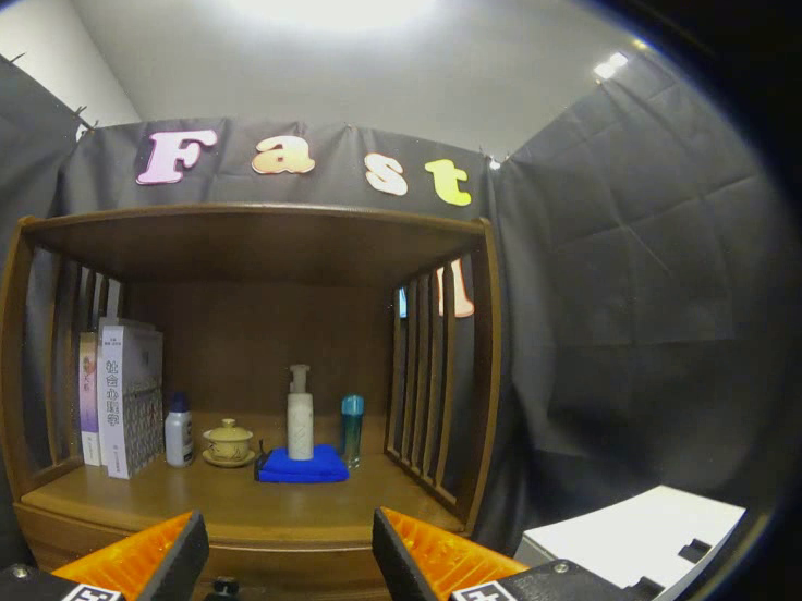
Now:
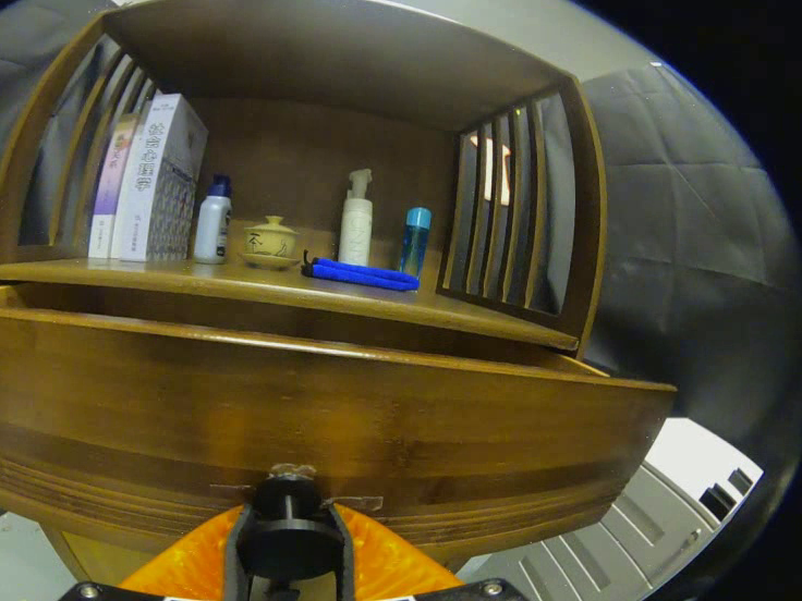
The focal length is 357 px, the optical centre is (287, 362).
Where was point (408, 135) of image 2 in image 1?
[344, 301]
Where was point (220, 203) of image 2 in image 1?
[181, 418]
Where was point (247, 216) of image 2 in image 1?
[210, 405]
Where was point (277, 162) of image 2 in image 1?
[228, 352]
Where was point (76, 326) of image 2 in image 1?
hidden
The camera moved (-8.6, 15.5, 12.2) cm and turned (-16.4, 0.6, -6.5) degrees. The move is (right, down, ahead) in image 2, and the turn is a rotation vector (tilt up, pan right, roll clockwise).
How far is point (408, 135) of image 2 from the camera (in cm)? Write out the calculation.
Same point in image 1: (344, 301)
Lens distortion: too large to triangulate
Depth ≈ 47.4 cm
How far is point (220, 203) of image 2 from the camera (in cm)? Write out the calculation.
Same point in image 1: (181, 418)
Lens distortion: too large to triangulate
Depth ≈ 40.1 cm
